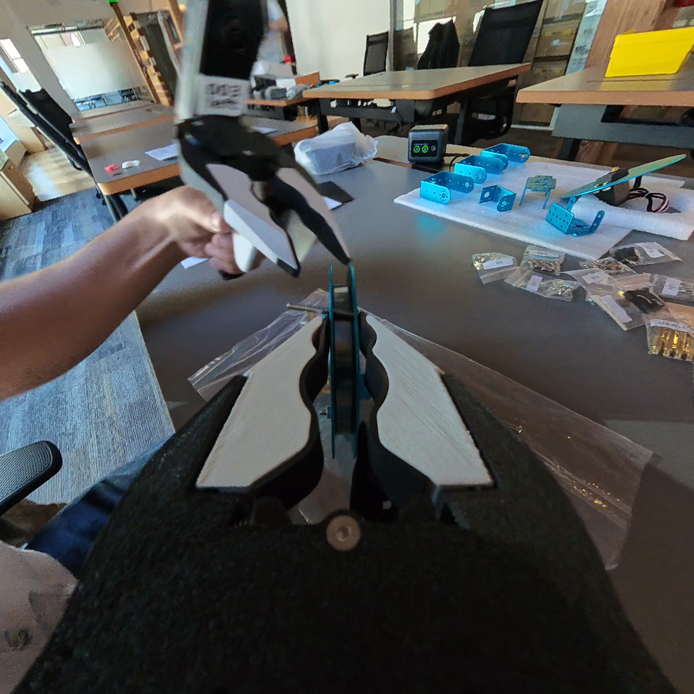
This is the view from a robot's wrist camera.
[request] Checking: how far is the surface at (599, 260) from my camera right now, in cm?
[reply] 32.0
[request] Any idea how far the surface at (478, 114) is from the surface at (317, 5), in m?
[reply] 5.065
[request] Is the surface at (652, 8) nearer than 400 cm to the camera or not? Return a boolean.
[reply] true
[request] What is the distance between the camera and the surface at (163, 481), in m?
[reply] 0.064
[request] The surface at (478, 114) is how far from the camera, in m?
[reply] 1.966
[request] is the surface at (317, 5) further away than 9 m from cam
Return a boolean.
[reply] false
